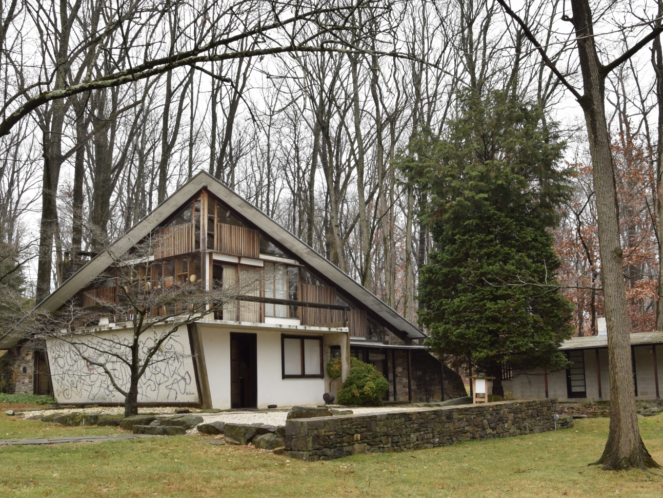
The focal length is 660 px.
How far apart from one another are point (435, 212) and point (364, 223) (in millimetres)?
8028

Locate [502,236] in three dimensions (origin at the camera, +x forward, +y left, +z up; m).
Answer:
(19.15, -5.05, 0.36)

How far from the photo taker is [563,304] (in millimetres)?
18768

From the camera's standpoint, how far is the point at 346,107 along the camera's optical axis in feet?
96.0

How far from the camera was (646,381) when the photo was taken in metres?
23.7

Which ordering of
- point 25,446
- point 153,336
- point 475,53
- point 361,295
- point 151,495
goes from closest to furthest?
point 151,495 < point 25,446 < point 153,336 < point 361,295 < point 475,53

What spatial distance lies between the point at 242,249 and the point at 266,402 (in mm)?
4623

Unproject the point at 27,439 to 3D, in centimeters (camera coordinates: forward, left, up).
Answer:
(1211, 543, -341)

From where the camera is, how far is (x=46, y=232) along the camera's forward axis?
77.0ft

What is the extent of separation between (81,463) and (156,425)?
12.4 feet

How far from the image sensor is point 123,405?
17888 mm

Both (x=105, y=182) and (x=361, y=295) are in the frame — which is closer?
(x=361, y=295)

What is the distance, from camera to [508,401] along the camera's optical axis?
638 inches

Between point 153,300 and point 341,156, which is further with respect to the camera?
point 341,156

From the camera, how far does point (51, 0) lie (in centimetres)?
2189

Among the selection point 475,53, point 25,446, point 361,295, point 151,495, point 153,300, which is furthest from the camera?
point 475,53

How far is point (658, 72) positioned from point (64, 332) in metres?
22.7

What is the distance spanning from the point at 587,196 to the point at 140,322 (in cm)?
2299

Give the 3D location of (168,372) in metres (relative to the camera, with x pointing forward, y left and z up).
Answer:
(18.55, 4.50, -3.43)

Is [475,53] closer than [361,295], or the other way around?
[361,295]

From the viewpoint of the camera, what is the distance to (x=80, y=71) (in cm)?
1713

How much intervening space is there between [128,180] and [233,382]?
54.5 ft

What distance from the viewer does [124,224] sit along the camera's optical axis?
32826 mm
